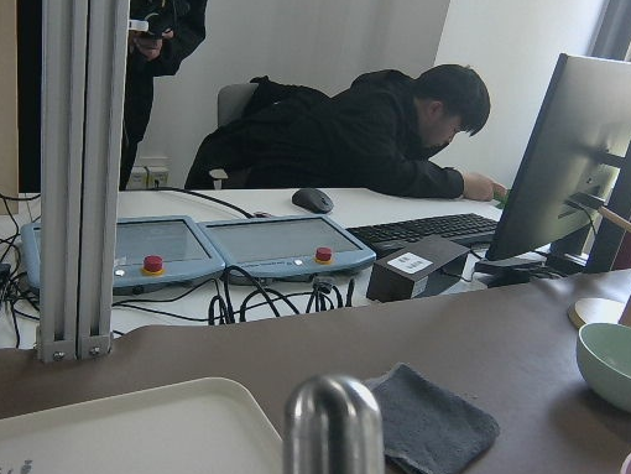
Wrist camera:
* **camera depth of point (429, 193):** 159.8 centimetres
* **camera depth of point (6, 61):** 94.5 centimetres
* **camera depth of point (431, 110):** 166.9 centimetres
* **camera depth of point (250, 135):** 190.8 centimetres
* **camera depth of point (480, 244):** 132.6 centimetres
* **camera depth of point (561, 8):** 230.9 centimetres
